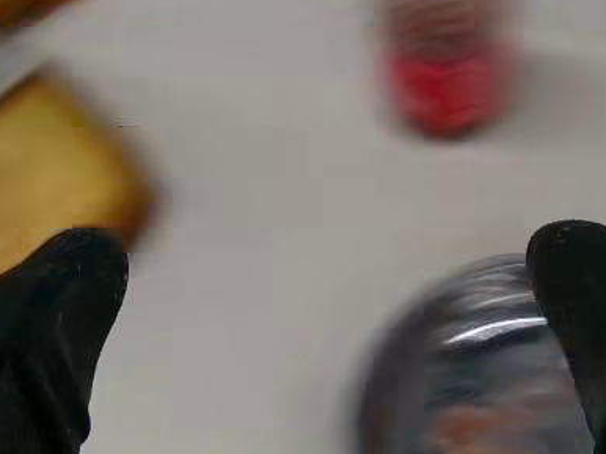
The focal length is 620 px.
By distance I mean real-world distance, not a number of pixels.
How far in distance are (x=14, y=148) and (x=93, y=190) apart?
0.060m

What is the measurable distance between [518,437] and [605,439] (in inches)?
5.75

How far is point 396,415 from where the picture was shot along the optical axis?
0.218 m

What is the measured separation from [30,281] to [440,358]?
178 millimetres

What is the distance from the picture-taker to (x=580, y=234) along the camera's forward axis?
0.096m

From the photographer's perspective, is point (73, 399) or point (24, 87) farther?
point (24, 87)

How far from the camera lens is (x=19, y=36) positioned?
393 millimetres

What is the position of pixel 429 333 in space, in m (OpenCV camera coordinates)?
(0.046, 0.039, 0.231)

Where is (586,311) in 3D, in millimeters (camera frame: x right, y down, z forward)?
(39, 12, 87)

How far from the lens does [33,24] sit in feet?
1.307

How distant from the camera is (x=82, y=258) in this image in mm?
87

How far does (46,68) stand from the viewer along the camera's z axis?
1.213 feet

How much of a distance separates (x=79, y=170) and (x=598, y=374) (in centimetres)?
25.7

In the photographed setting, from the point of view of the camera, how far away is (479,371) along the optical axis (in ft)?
0.747

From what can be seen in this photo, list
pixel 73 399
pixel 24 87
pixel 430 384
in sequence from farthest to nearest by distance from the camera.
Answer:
pixel 24 87, pixel 430 384, pixel 73 399

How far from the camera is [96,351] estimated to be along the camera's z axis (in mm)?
86

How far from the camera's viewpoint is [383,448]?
0.212 metres

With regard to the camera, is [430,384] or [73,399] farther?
[430,384]

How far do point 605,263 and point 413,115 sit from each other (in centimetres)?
19.7

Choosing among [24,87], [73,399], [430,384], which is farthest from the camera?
[24,87]

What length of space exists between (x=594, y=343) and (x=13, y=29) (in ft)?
1.378

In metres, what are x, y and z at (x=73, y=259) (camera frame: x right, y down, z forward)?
(-0.032, 0.005, 0.085)
